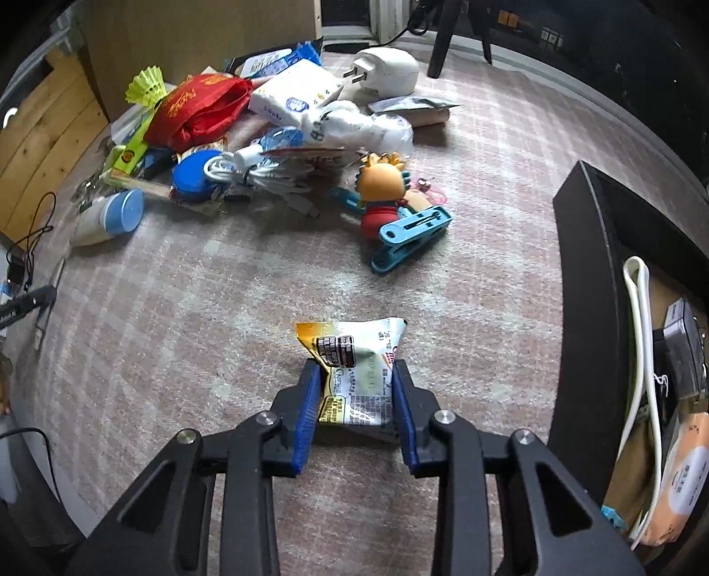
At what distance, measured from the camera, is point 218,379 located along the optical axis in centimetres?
13.3

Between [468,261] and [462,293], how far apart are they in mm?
21

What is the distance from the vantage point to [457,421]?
0.07m

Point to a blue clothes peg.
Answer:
(412, 239)

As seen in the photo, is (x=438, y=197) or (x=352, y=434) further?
(x=438, y=197)

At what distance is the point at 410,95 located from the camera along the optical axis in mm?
217

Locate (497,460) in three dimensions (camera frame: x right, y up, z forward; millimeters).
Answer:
(42, -49, 62)

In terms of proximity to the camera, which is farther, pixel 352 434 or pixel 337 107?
pixel 337 107

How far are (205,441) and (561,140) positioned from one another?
0.36 metres

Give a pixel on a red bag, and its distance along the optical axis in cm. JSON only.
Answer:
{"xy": [199, 108], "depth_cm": 16.7}

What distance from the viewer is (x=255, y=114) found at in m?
0.22

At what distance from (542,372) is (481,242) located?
0.09 metres

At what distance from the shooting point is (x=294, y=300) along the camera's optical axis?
0.481 feet

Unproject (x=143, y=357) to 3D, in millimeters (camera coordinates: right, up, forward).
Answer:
(-142, -42, 140)

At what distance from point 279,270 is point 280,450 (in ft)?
0.35

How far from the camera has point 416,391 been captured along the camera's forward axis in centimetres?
9.3

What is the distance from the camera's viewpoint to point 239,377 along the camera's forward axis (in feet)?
0.44

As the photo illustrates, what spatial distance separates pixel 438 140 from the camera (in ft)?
0.61

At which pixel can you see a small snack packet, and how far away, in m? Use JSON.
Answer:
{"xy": [354, 363], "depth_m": 0.114}

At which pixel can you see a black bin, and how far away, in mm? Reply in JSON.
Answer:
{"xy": [589, 283], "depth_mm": 111}

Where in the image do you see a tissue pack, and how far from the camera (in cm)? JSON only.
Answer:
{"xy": [294, 91], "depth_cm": 17.5}

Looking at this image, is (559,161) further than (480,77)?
No
